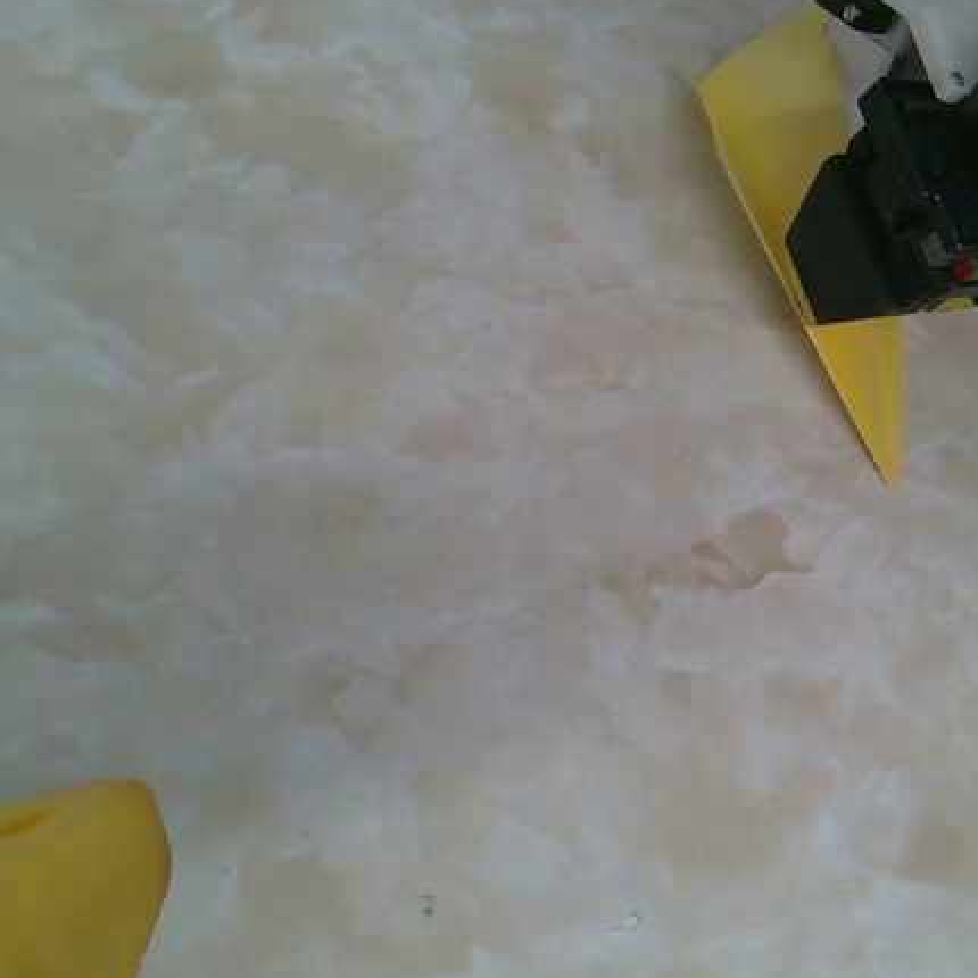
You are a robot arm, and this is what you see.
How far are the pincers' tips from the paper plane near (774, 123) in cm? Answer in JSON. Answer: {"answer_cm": 33.9}
